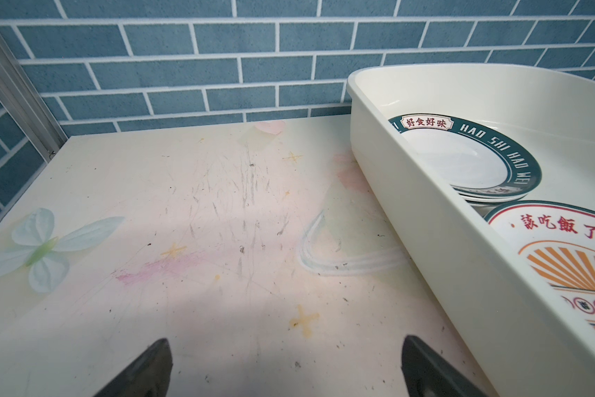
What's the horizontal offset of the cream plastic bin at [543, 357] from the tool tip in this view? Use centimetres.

right by 12 cm

